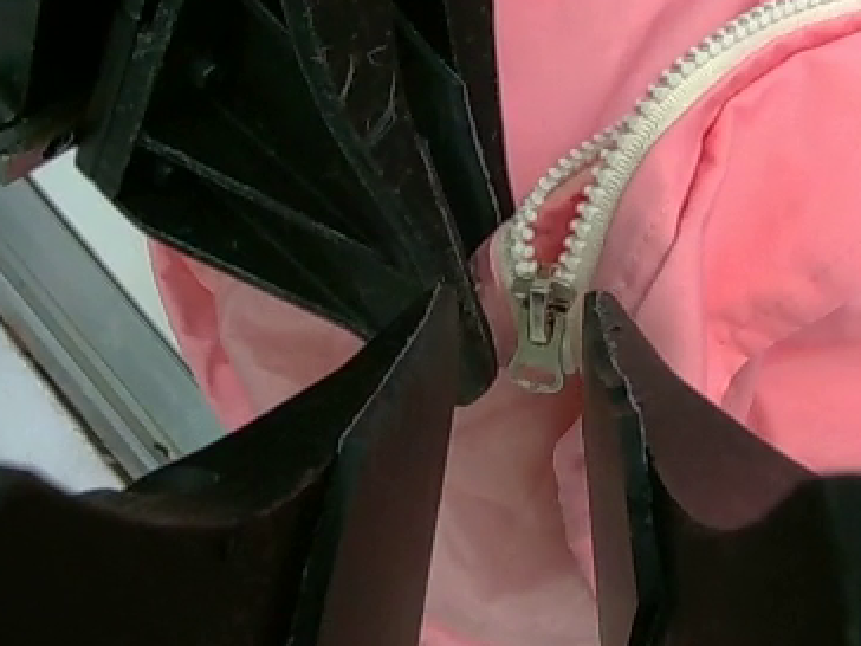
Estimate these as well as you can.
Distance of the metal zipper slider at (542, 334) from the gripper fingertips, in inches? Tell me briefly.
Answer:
Around 1.0 in, I'd say.
